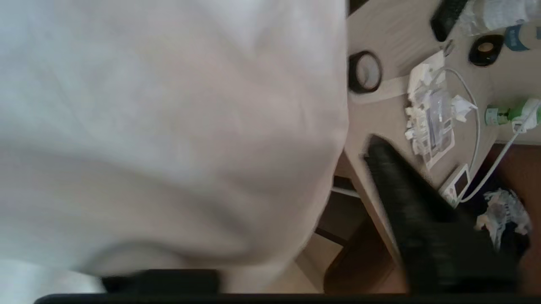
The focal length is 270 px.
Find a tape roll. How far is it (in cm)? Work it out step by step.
Pixel: (365, 71)
Edge pixels: (365, 50), (365, 93)
Apparent size = 93 - 50 = 43 px
Actual size ≈ 5.7 cm
Distance = focal length · actual size / apparent size = 270 · 5.7 / 43 = 35.8 cm
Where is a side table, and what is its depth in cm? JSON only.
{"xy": [380, 110], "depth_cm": 39.6}
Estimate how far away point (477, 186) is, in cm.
60.8
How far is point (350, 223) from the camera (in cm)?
72.3
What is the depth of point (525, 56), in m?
0.55
